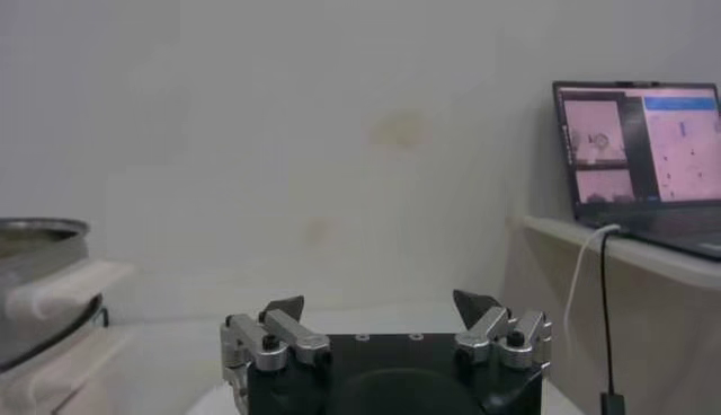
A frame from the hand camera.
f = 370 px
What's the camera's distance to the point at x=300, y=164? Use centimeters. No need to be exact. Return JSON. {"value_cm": 64}
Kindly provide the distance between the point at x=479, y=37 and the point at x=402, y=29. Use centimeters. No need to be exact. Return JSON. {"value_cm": 14}
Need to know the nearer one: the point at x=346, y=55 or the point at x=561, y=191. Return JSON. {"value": "point at x=346, y=55"}
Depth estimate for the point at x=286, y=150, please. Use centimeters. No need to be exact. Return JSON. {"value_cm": 63}
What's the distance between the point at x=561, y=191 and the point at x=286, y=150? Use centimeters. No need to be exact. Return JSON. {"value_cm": 53}
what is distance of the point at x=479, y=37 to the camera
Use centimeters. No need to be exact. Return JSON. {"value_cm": 65}
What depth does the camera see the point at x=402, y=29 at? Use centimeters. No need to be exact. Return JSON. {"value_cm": 63}
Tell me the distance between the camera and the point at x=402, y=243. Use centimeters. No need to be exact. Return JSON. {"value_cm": 69}
